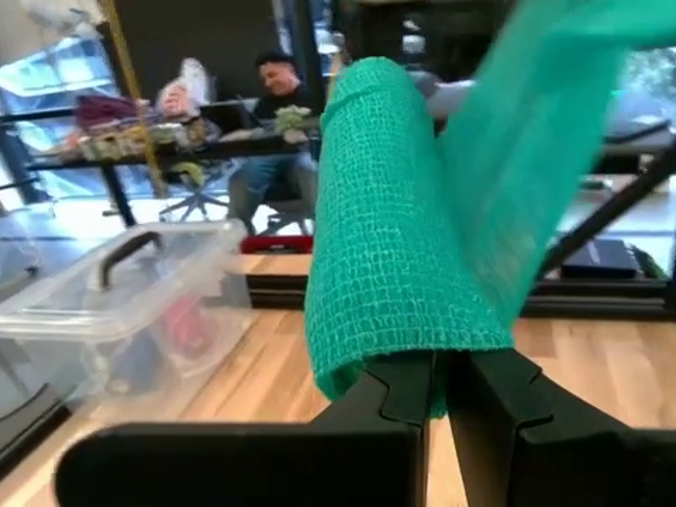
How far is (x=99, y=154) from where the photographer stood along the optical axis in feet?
7.928

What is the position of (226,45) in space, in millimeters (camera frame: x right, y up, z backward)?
(-800, 1505, -3395)

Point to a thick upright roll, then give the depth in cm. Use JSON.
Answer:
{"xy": [395, 240], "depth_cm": 10.2}

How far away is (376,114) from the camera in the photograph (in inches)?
5.31

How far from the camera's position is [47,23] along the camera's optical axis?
3919 millimetres

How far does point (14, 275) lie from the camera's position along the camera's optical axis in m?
3.571

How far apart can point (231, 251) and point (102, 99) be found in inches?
95.22

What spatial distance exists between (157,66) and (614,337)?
151.07 inches

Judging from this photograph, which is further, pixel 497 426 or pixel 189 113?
pixel 189 113

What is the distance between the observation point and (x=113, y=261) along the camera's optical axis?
21.67 inches

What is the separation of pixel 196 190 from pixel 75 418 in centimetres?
333.9

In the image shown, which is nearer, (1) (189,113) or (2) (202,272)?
(2) (202,272)

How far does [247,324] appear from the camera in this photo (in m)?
0.697

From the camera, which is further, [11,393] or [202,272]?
[11,393]

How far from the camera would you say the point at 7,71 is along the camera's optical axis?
4133mm

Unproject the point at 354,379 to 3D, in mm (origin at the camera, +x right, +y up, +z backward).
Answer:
(3, -25, -90)

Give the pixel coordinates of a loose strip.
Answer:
(592, 58)

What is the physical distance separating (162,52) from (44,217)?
87.59 inches

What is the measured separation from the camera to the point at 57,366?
538mm
